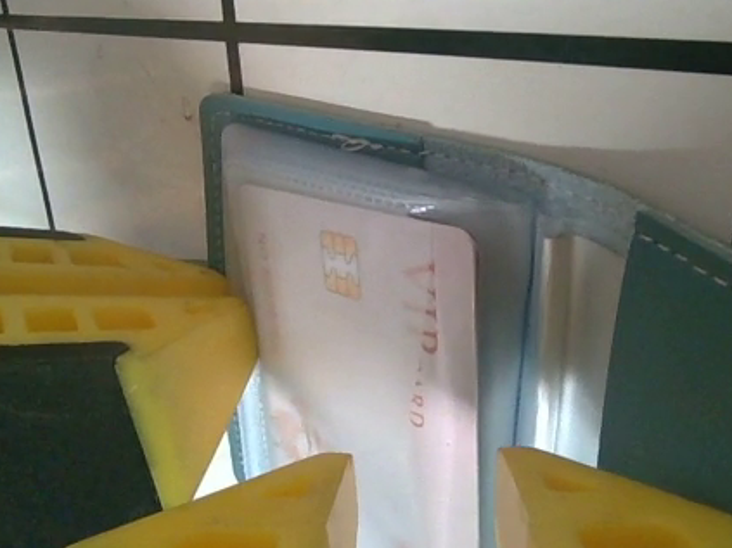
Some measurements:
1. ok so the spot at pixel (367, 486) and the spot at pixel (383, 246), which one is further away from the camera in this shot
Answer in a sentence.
Between the spot at pixel (383, 246) and the spot at pixel (367, 486), the one that lies farther from the camera is the spot at pixel (367, 486).
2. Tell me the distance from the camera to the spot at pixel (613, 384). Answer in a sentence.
The spot at pixel (613, 384) lies at roughly 4 in from the camera.
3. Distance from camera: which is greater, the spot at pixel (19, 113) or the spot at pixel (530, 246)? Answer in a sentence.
Of the spot at pixel (19, 113) and the spot at pixel (530, 246), the one farther from the camera is the spot at pixel (19, 113).
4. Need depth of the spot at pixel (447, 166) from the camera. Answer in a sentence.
The spot at pixel (447, 166) is at a depth of 4 in.
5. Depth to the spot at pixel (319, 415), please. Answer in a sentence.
The camera sees the spot at pixel (319, 415) at a depth of 6 in.
